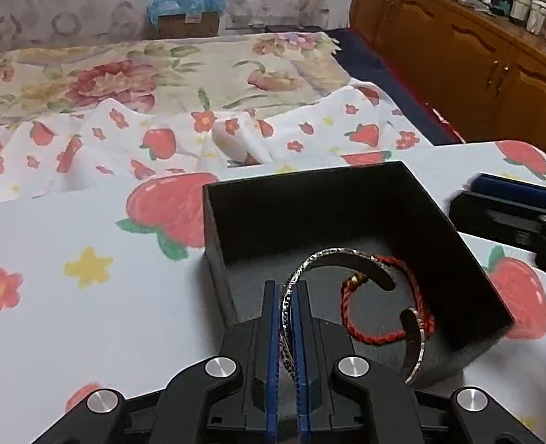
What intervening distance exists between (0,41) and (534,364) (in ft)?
7.43

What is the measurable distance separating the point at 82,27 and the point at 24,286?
75.17 inches

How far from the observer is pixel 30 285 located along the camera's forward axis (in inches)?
8.07

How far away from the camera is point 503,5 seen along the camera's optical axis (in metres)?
1.32

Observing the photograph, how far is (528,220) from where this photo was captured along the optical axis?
13.0 centimetres

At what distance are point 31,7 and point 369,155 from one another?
1952 mm

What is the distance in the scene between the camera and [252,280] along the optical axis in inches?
8.94

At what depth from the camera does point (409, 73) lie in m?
1.69

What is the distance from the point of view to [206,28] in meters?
1.62

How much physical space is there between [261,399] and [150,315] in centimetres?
14.8

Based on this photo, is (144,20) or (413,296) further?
(144,20)

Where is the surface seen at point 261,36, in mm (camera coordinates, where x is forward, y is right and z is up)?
(1226, -43, 650)

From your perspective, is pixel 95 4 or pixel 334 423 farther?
pixel 95 4

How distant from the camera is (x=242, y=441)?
0.227 ft

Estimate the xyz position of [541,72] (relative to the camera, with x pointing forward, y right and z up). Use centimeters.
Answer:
(102.3, 95.4, 51.7)

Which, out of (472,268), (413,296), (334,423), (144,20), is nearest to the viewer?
(334,423)

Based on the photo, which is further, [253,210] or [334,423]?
[253,210]

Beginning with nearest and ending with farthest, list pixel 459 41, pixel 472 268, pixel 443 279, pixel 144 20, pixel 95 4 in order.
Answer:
1. pixel 472 268
2. pixel 443 279
3. pixel 459 41
4. pixel 95 4
5. pixel 144 20

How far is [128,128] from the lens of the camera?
77.0cm

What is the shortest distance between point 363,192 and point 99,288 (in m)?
0.17

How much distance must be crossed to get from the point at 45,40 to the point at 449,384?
2127 millimetres

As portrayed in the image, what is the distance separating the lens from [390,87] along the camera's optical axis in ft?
3.46

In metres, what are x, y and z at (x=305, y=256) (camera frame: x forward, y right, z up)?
(0.244, 0.021, -0.022)
